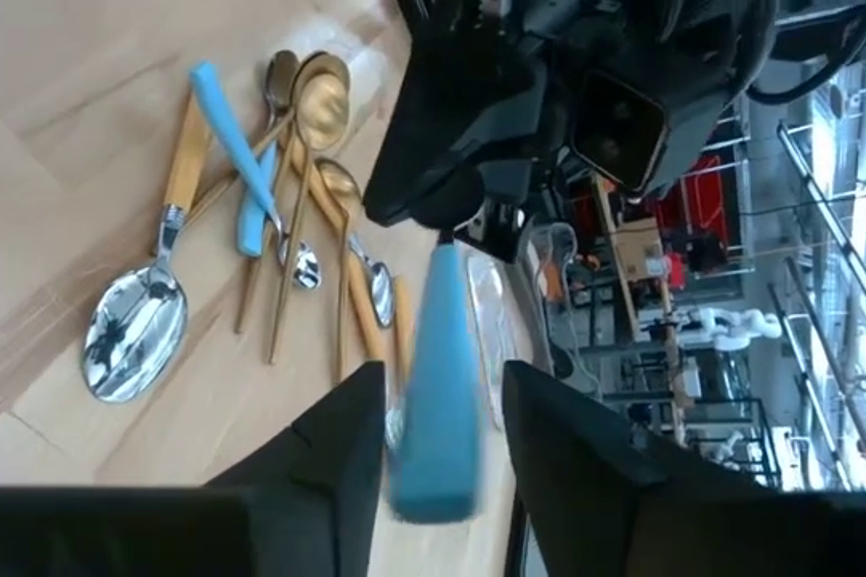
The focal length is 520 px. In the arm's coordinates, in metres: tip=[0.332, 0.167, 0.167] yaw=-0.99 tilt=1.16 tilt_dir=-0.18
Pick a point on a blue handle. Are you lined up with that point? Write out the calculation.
Blue handle: at (252, 213)
Going straight down, the gripper lands at: (33, 425)
Gap right in the image ≈ 0.087 m
Gap up in the image ≈ 0.131 m
Image right, in the arm's axes = (cos(yaw), sin(yaw)) = (cos(-0.99), sin(-0.99)) = (0.549, -0.836)
Image up, in the arm's axes = (-sin(yaw), cos(yaw)) = (0.836, 0.549)
Move = gap right * image right + gap up * image up = 0.087 * (0.549, -0.836) + 0.131 * (0.836, 0.549) = (0.157, -0.001) m
Goal = tip + move = (0.332, 0.167) + (0.157, -0.001) = (0.489, 0.166) m
Length of the move = sqrt(0.157^2 + (-0.001)^2) = 0.157 m
Lined up (within 0.02 m)? 0.157 >= 0.02, so no
